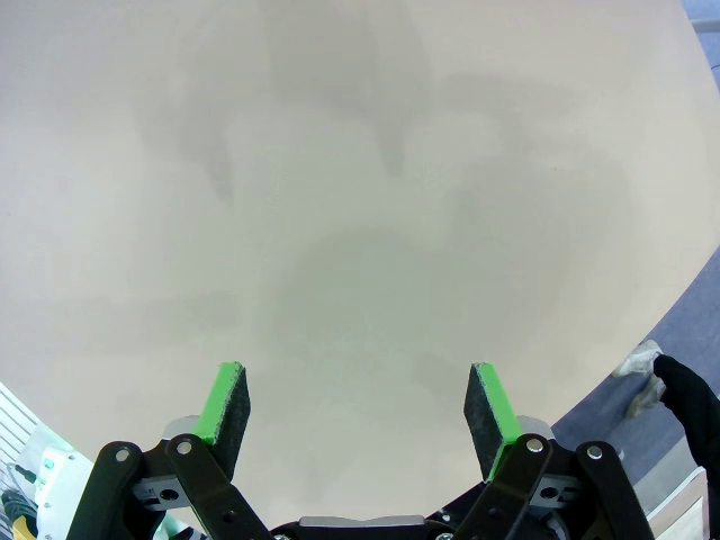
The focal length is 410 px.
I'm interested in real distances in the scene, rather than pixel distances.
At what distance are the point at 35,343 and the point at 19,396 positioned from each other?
0.061 metres

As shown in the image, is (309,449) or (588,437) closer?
(309,449)

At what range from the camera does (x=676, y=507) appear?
144.3cm

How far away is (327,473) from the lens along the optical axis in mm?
285

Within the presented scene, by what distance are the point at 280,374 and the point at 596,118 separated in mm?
264

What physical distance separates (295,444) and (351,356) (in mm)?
83

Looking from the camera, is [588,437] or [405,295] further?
[588,437]

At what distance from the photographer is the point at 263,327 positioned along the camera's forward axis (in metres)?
0.235

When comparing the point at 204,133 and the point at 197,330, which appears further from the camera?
the point at 197,330

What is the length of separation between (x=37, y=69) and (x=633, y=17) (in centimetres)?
38.8

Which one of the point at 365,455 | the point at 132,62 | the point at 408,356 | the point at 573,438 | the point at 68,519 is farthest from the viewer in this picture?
the point at 573,438

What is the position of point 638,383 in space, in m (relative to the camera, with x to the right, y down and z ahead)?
(1.338, 0.507, 1.599)

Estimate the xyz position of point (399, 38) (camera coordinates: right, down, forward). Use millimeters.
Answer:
(21, -127, 190)

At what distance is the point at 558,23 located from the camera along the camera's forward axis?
19.6 centimetres

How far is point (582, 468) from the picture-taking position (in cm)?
7.9

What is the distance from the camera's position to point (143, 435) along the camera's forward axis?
249 millimetres

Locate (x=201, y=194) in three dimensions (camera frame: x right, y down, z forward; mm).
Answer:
(-85, -45, 202)

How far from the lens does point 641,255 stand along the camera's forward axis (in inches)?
10.38

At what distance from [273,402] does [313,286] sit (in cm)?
8.6

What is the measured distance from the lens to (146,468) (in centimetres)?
8.3

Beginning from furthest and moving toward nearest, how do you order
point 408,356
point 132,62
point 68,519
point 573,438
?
point 573,438, point 68,519, point 408,356, point 132,62

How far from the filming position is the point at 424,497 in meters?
0.313

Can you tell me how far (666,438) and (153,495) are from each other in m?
2.829
